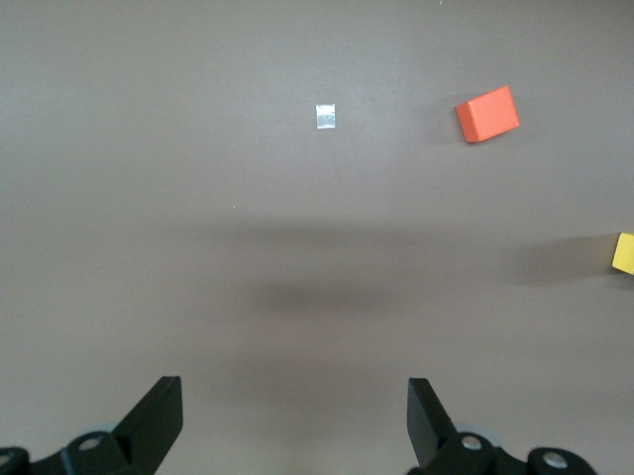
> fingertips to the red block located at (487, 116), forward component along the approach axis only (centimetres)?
It's 30.7 cm.
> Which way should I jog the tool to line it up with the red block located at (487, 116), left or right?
Going by the photo, right.
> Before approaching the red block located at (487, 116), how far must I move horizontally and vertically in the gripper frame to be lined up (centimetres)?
The gripper should go 20.9 cm right and 18.5 cm up.
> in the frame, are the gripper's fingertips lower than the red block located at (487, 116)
Yes.
